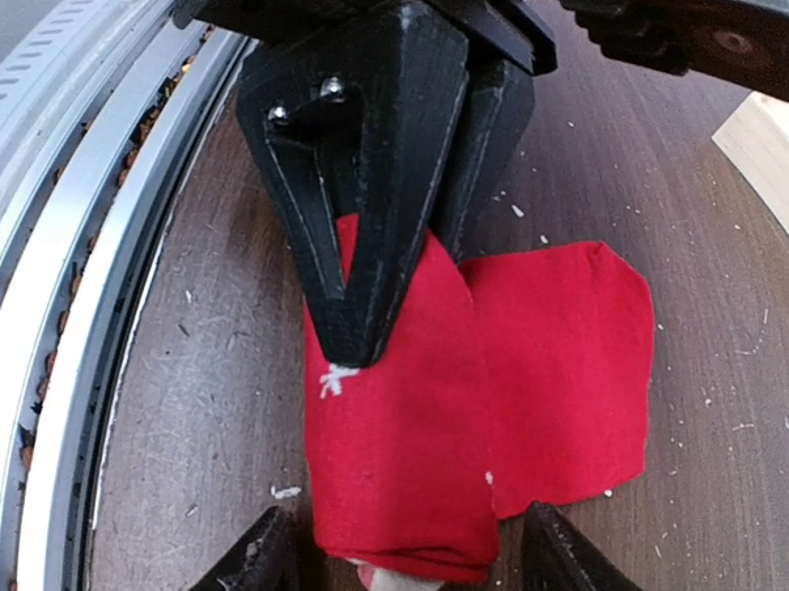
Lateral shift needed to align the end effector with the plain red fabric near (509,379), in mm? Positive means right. +29
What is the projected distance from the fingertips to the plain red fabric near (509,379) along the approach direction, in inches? 1.7
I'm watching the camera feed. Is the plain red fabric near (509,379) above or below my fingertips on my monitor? above
